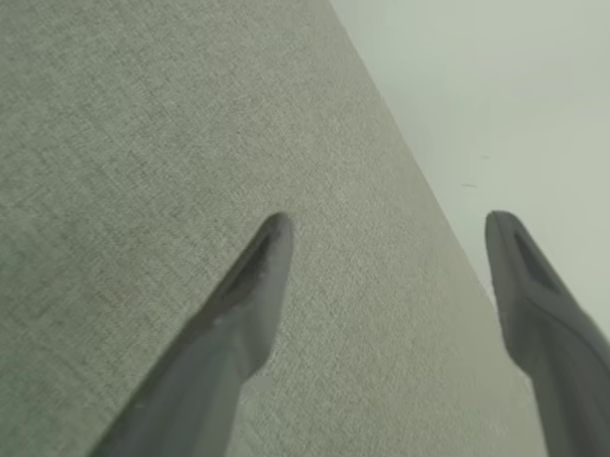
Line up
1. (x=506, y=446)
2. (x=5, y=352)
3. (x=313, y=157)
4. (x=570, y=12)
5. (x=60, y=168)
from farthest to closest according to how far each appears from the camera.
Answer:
(x=570, y=12) → (x=506, y=446) → (x=313, y=157) → (x=60, y=168) → (x=5, y=352)

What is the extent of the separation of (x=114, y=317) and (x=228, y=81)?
12.1 cm

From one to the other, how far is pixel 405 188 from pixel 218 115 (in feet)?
0.665

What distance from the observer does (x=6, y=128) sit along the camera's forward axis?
14.9cm

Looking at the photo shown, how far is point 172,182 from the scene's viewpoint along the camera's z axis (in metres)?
0.188

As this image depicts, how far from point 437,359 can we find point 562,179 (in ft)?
1.255

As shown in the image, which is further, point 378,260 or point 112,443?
point 378,260

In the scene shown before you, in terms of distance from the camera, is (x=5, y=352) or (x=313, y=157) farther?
(x=313, y=157)

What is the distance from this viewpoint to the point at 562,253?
0.642m

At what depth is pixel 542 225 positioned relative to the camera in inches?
24.70

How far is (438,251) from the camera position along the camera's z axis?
1.332ft

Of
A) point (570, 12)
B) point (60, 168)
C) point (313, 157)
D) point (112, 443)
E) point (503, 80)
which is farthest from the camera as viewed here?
point (503, 80)

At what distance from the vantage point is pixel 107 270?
0.162 m

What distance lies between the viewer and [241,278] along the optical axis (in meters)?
0.093

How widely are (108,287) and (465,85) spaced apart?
502 mm

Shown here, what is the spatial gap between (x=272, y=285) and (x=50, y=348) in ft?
0.282

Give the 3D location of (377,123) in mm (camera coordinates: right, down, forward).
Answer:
(57, -83, 372)

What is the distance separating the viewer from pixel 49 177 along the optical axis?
0.155m

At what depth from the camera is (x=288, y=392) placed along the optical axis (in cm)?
20.6

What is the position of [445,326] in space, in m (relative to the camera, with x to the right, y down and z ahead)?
(0.108, 0.076, 0.361)

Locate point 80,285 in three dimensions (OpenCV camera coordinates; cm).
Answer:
(-6.6, 1.7, 15.5)

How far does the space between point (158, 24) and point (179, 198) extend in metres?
0.075

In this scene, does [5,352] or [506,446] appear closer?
[5,352]
